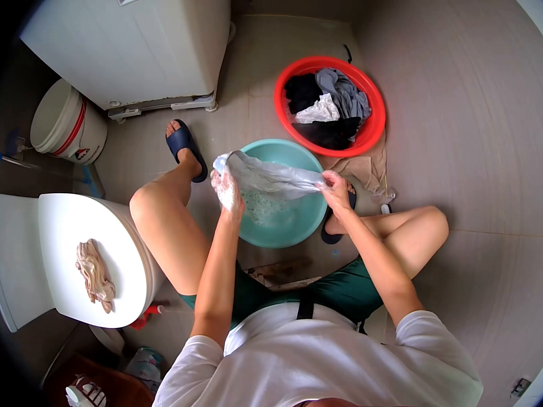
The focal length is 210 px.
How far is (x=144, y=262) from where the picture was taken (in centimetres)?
38.1

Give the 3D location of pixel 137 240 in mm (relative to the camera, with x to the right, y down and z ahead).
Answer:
(-298, 82, 387)

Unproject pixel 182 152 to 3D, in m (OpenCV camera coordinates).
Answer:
(-0.322, -0.179, 0.685)

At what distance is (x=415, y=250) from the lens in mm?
367

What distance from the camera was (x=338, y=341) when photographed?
0.26 m

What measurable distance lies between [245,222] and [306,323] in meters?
0.45

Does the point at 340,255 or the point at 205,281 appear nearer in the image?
the point at 205,281

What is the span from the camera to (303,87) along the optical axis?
711 mm

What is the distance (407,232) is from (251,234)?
0.48m

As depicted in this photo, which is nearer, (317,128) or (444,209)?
(444,209)

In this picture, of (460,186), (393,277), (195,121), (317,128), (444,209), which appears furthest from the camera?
(195,121)

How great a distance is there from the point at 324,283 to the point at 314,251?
29.4cm

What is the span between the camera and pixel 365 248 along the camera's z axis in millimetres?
416

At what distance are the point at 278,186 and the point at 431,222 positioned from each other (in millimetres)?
400

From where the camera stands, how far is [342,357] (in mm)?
223

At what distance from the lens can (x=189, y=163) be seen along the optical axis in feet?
2.20

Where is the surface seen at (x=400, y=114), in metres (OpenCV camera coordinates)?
(0.524, -0.372, 0.684)

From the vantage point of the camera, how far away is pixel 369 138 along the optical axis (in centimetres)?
74.3

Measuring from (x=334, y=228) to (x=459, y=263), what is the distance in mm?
507

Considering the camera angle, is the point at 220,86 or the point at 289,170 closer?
the point at 289,170

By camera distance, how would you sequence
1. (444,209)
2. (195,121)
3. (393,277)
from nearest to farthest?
1. (393,277)
2. (444,209)
3. (195,121)

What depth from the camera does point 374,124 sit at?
0.74 metres

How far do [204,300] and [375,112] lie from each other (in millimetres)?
889
